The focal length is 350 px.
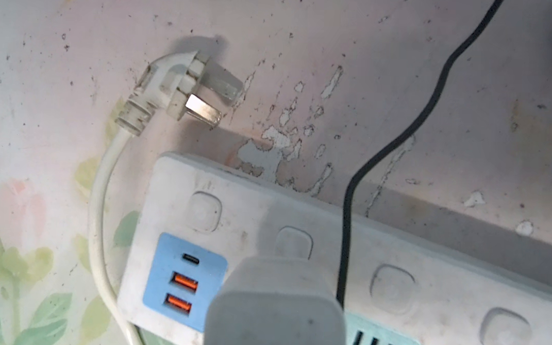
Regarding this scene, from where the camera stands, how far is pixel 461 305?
0.14 meters

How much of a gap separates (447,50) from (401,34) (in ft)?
0.07

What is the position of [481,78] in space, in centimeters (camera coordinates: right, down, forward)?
(9.2, -4.0, 15.9)

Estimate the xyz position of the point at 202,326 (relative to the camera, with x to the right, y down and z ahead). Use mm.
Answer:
(-33, 64, 156)

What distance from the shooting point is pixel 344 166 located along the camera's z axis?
0.563 feet

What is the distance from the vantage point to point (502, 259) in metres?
0.16

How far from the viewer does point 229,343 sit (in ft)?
0.25

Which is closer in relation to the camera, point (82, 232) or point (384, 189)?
point (384, 189)

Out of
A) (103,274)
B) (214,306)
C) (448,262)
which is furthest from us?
(103,274)

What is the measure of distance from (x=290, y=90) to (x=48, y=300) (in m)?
0.19

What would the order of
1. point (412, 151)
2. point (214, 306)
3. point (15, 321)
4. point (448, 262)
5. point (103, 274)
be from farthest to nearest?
point (15, 321) → point (103, 274) → point (412, 151) → point (448, 262) → point (214, 306)

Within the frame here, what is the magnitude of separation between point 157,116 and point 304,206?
98mm

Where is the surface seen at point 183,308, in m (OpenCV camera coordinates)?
(-0.042, 0.058, 0.159)

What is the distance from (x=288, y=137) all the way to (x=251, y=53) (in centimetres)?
4.6

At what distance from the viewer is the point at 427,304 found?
0.14 metres

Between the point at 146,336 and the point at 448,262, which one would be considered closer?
the point at 448,262

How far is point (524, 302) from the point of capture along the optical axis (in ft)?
0.43

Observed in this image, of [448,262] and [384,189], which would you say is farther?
[384,189]

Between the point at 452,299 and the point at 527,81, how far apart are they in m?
0.10

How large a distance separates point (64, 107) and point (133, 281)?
0.11m

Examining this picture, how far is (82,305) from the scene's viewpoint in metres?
0.20

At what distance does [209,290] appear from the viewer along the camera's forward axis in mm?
155

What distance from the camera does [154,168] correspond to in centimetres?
15.8
